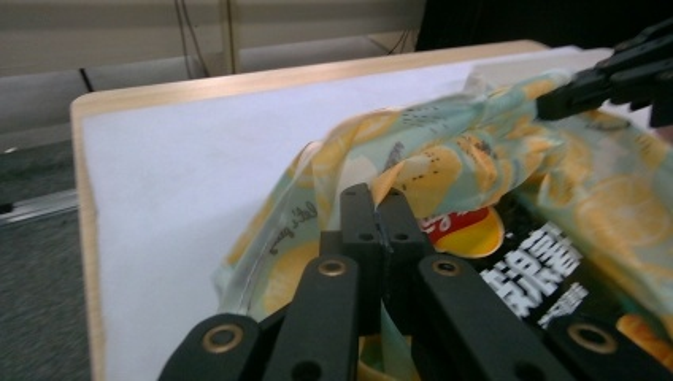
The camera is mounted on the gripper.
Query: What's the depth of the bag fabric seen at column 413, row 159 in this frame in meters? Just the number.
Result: 0.14
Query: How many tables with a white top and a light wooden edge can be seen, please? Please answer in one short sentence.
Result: There is one table.
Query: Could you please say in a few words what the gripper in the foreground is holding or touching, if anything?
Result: Lemon-patterned fabric
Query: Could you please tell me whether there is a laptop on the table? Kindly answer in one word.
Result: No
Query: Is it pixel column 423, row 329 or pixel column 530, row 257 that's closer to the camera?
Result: pixel column 423, row 329
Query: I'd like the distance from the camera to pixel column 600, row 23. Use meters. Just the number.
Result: 1.03
